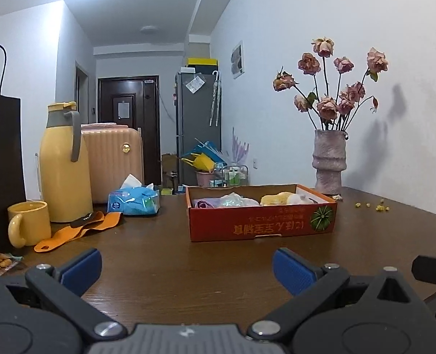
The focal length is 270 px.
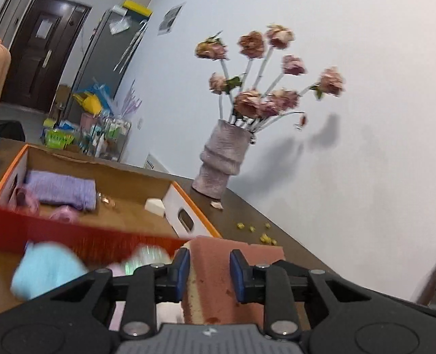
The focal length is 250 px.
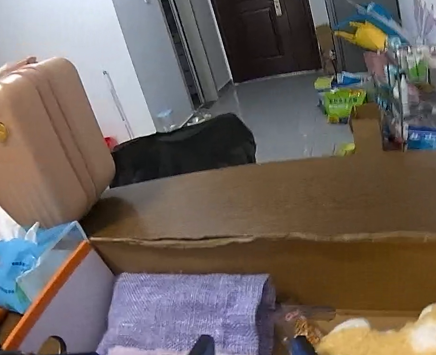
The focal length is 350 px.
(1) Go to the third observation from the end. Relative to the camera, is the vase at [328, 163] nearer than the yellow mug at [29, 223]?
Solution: no
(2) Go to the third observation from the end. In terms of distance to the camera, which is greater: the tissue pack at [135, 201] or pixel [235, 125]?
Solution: Measured from the camera, the farther of the tissue pack at [135, 201] and pixel [235, 125] is pixel [235, 125].
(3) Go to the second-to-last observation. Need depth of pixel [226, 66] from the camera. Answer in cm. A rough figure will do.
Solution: From where the picture was taken, pixel [226, 66] is about 122 cm away.
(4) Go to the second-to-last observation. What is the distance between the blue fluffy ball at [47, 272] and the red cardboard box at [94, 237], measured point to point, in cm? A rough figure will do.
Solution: The distance separating the blue fluffy ball at [47, 272] and the red cardboard box at [94, 237] is roughly 7 cm.
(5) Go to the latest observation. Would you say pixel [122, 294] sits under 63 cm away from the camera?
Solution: yes
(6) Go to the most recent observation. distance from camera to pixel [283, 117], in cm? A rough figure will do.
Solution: In camera coordinates, pixel [283, 117] has a depth of 294 cm.
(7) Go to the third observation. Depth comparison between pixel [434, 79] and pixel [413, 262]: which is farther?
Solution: Of pixel [434, 79] and pixel [413, 262], the one with the larger depth is pixel [434, 79].
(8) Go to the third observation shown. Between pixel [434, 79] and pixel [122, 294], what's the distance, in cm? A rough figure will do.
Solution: The distance separating pixel [434, 79] and pixel [122, 294] is roughly 178 cm.
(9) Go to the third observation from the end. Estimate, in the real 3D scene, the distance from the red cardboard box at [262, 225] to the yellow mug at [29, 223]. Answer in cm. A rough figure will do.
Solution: Going straight from the red cardboard box at [262, 225] to the yellow mug at [29, 223] covers 46 cm.
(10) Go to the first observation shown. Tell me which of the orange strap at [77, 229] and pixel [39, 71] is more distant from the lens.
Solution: Depth comparison of the orange strap at [77, 229] and pixel [39, 71]: the farther is pixel [39, 71].
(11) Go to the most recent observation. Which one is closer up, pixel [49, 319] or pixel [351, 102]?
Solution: Looking at pixel [49, 319] and pixel [351, 102], the camera sits closer to pixel [49, 319].
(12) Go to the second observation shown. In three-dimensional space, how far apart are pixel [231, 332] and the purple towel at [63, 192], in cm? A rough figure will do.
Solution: The actual distance between pixel [231, 332] and the purple towel at [63, 192] is close to 40 cm.
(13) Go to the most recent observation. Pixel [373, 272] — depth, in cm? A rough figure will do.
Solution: Looking through the camera, pixel [373, 272] is about 19 cm away.
